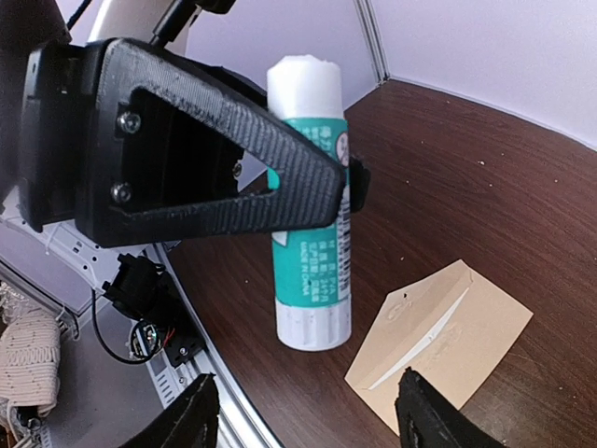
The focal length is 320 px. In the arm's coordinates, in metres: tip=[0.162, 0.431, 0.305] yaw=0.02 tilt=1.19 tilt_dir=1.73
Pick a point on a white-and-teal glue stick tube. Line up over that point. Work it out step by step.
White-and-teal glue stick tube: pixel (312, 259)
Going straight down, the gripper lands at: (396, 435)
Gap right in the picture ≈ 0.015 m (measured in the arm's xy plane; from this camera angle, the point appears left of the landing spot)
Gap up in the picture ≈ 0.026 m
Picture right, in the arm's axes = (cos(yaw), sin(yaw)) = (cos(0.02), sin(0.02)) = (1.000, 0.020)
Picture up, in the arm's axes = (-sin(yaw), cos(yaw)) = (-0.020, 1.000)
Move = gap right × picture right + gap up × picture up = 0.015 × (1.000, 0.020) + 0.026 × (-0.020, 1.000) = (0.014, 0.026) m
New position = tip + move = (0.162, 0.431) + (0.014, 0.026) = (0.176, 0.457) m
Distance to move = √(0.014² + 0.026²) = 0.030 m
Lined up before the move (within 0.02 m)? 0.030 ≥ 0.02, so no
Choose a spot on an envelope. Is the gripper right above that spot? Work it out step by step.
Envelope: pixel (451, 324)
Going straight down, the gripper lands at: (396, 435)
Gap right in the picture ≈ 0.085 m
Gap up in the picture ≈ 0.122 m
Picture right, in the arm's axes = (cos(yaw), sin(yaw)) = (cos(0.02), sin(0.02)) = (1.000, 0.020)
Picture up, in the arm's axes = (-sin(yaw), cos(yaw)) = (-0.020, 1.000)
Move = gap right × picture right + gap up × picture up = 0.085 × (1.000, 0.020) + 0.122 × (-0.020, 1.000) = (0.083, 0.124) m
New position = tip + move = (0.162, 0.431) + (0.083, 0.124) = (0.245, 0.555) m
Distance to move = √(0.083² + 0.124²) = 0.149 m
Lined up (within 0.02 m)? 0.149 ≥ 0.02, so no
